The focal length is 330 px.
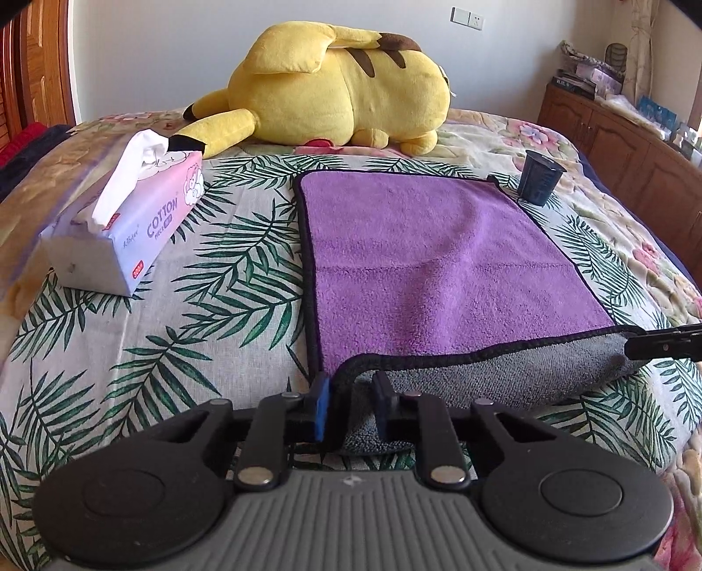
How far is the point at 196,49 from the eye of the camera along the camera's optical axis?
0.928m

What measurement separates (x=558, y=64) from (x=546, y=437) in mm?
1969

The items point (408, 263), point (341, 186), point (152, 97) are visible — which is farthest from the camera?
point (152, 97)

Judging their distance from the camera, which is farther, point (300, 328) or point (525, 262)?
point (525, 262)

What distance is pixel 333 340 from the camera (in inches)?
7.22

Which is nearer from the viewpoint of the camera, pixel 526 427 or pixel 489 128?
pixel 526 427

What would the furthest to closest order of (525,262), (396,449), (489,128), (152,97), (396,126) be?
(152,97) > (489,128) > (396,126) > (525,262) > (396,449)

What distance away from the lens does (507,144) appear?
657mm

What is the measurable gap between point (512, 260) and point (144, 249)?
11.74 inches

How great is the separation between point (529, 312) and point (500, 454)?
0.617 feet

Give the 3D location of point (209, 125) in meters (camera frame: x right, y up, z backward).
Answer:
(-0.189, 0.233, -0.349)

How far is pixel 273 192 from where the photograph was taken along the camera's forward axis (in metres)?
0.300

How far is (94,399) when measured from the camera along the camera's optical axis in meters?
0.133

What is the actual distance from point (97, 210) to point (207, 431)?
0.161 meters

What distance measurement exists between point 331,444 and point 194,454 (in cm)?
8.0

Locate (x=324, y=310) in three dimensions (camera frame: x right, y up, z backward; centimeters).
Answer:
(-1.8, -0.4, -19.7)

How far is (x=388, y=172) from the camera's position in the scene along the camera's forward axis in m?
0.363

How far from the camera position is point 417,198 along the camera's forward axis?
0.325 metres

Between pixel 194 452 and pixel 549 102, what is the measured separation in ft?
6.339

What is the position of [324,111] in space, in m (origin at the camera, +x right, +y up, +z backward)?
(-0.044, 0.278, -0.412)

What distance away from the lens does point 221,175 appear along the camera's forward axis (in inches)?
12.23

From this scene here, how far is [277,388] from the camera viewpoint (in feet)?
0.528

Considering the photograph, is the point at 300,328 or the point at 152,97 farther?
the point at 152,97
